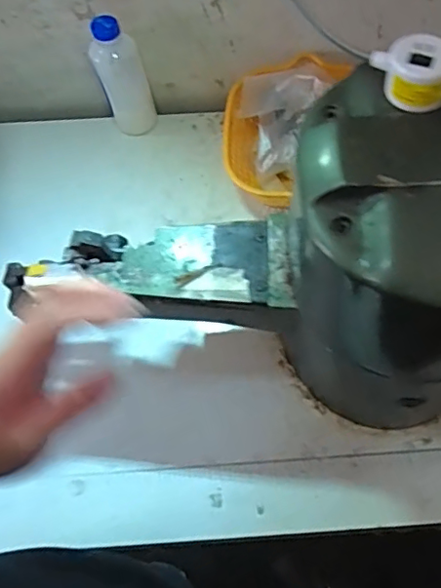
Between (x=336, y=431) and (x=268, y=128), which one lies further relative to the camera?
(x=268, y=128)

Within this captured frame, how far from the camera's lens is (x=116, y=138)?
77.0 centimetres

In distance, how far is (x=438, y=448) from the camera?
0.563 m

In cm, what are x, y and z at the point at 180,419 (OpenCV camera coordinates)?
(-3.8, 12.7, 61.3)

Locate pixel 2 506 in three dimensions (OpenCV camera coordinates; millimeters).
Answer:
(-201, 194, 591)

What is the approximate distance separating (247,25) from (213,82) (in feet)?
0.374

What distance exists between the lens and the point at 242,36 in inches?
25.94

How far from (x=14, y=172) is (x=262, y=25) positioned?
1.283 ft

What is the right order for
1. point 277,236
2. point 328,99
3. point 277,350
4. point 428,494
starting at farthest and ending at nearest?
point 277,350, point 428,494, point 277,236, point 328,99

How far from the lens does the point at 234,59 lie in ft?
2.297

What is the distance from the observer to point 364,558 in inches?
46.95

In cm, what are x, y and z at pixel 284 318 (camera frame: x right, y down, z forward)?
(5.5, 1.9, 46.4)

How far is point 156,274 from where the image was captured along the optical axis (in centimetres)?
46.7

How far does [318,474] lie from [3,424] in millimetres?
339

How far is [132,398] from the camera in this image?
62.7cm

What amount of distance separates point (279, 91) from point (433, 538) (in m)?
0.941

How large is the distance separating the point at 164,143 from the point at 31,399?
494mm

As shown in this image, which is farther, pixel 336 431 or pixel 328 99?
pixel 336 431

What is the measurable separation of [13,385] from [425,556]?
105.4 centimetres

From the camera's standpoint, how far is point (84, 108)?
0.781m

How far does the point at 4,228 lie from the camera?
2.366 feet

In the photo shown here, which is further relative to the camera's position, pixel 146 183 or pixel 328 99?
pixel 146 183

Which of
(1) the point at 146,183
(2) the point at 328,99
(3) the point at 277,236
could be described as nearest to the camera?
(2) the point at 328,99
